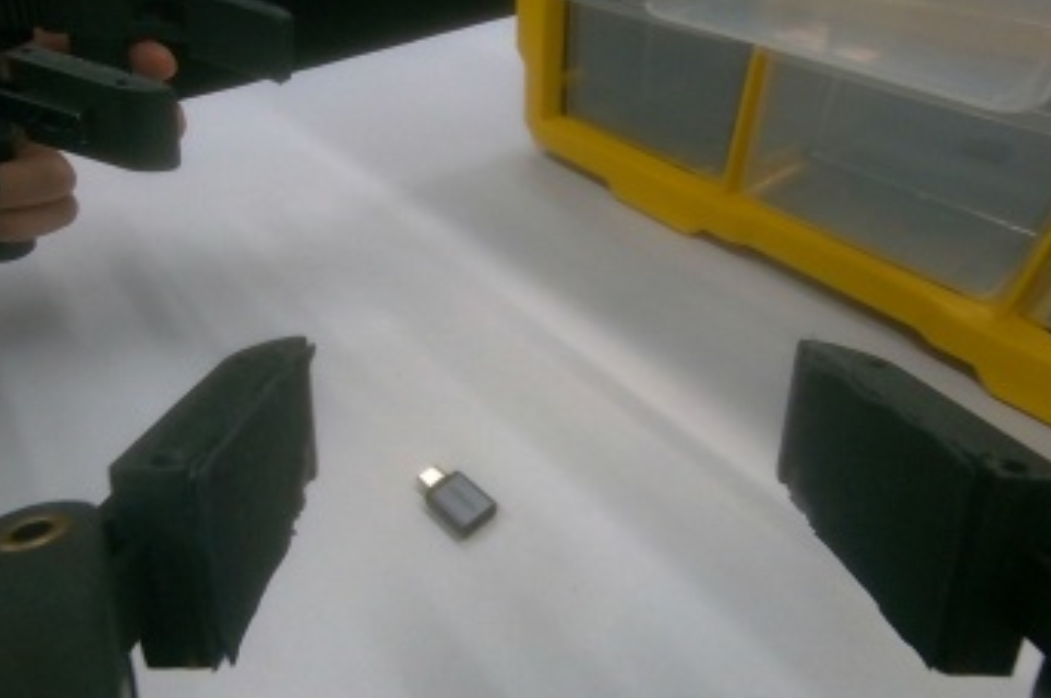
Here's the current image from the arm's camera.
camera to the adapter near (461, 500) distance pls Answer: 20.5 cm.
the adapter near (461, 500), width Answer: 1.6 cm.
